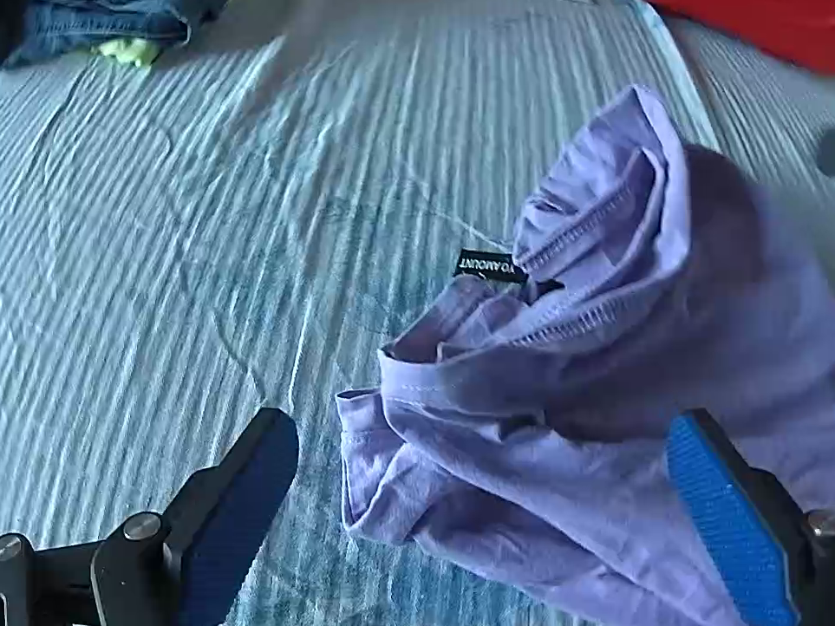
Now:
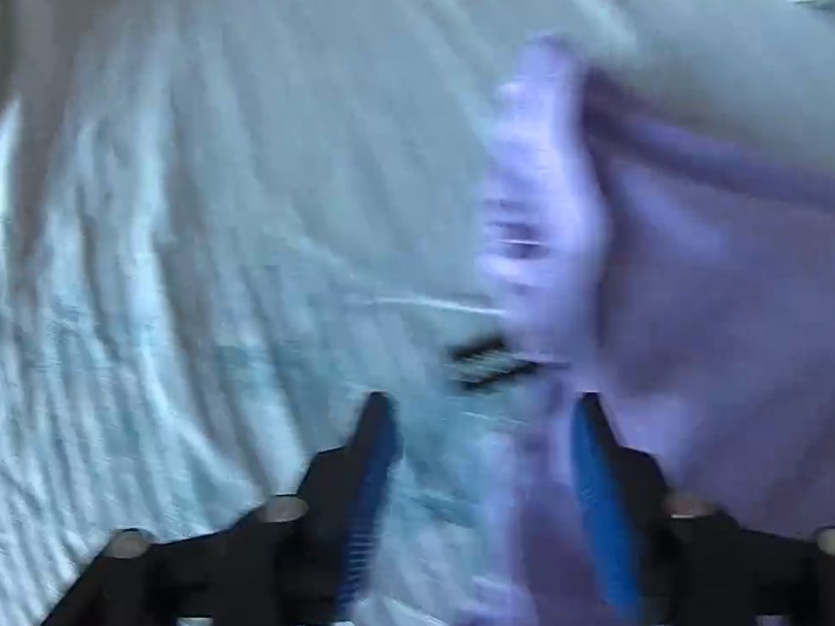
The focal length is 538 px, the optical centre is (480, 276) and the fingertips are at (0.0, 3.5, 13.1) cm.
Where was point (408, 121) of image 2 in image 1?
[509, 135]
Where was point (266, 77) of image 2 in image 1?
[441, 86]
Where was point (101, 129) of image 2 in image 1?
[327, 73]
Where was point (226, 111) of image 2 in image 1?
[403, 93]
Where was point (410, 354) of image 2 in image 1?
[435, 241]
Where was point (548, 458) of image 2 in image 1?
[497, 324]
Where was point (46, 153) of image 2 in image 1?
[289, 71]
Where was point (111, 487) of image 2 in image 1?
[227, 230]
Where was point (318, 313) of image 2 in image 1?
[398, 203]
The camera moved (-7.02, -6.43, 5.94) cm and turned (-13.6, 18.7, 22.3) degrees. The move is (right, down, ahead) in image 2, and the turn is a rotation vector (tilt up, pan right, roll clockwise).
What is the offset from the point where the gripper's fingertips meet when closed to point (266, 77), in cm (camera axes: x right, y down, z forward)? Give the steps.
Match in image 1: (441, 86)
Lens distortion: too large to triangulate
Depth by eye ≈ 24.6 cm
Right of the camera ≈ -10.9 cm
Down from the camera ≈ -10.2 cm
From the fingertips = (right, down, depth) - fingertips = (-10.9, -10.2, 24.6) - (0.0, 3.5, 13.1) = (-10.9, -13.7, 11.5) cm
Is that point where the fingertips would close? no
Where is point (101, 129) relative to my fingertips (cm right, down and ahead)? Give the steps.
Match in image 1: (327, 73)
Lens distortion: too large to triangulate
Depth by eye ≈ 21.0 cm
Right of the camera ≈ -18.7 cm
Down from the camera ≈ -7.3 cm
From the fingertips = (right, down, depth) - fingertips = (-18.7, -7.3, 21.0) - (0.0, 3.5, 13.1) = (-18.7, -10.8, 7.9) cm
Is that point where the fingertips would close? no
